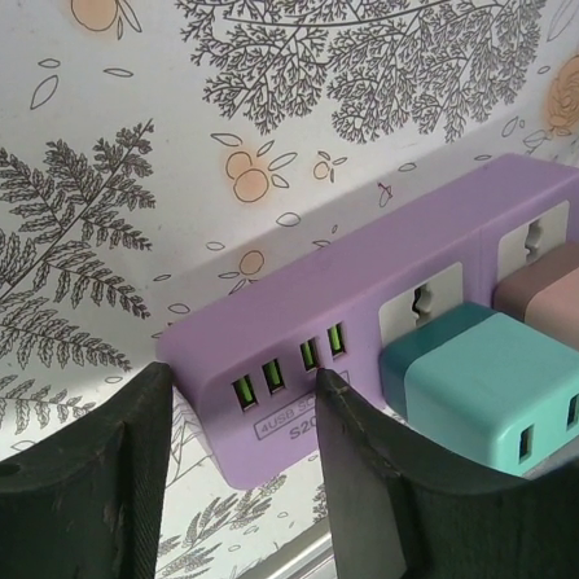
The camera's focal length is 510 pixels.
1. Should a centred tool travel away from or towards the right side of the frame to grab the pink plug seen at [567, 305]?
Towards.
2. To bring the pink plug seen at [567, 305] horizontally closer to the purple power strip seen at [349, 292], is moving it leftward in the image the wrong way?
No.
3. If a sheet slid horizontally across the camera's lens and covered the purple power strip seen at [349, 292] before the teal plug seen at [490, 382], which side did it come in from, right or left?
Left.
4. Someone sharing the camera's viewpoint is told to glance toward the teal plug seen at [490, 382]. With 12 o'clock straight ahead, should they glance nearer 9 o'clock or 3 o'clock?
3 o'clock.
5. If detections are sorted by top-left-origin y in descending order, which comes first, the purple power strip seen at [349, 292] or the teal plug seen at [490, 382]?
The teal plug.
